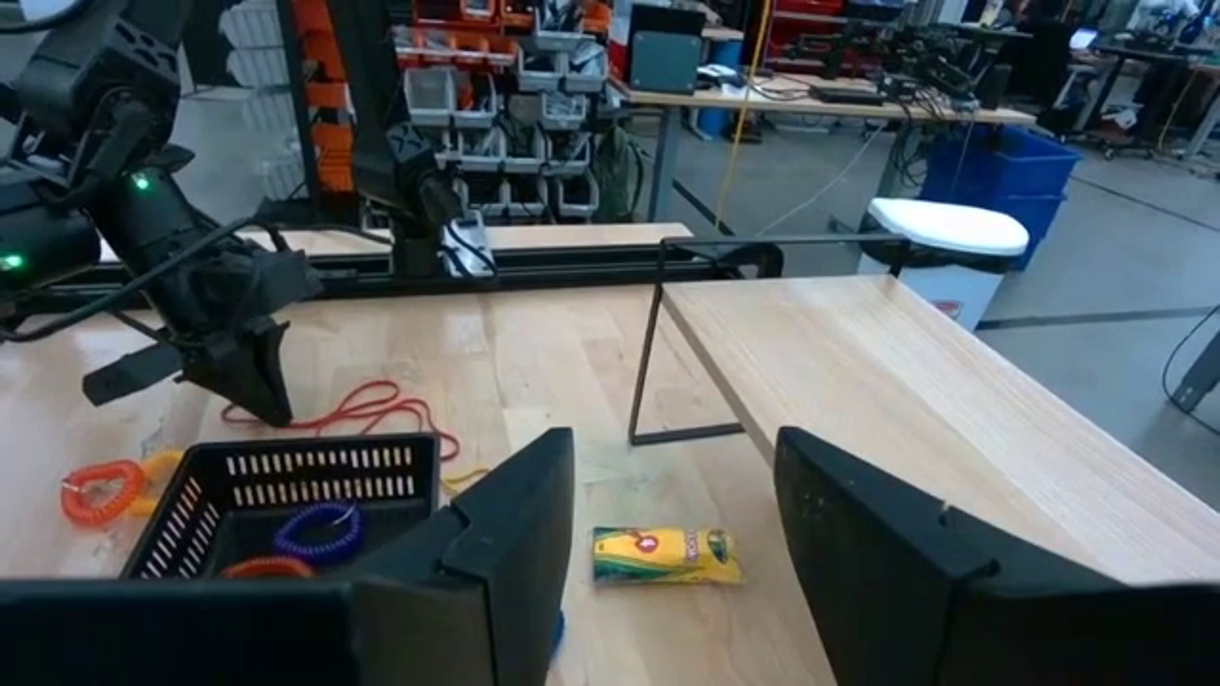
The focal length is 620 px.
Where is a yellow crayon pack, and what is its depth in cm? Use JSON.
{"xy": [664, 557], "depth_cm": 39.5}
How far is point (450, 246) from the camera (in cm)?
70.8
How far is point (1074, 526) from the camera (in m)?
0.274
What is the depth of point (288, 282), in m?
0.444
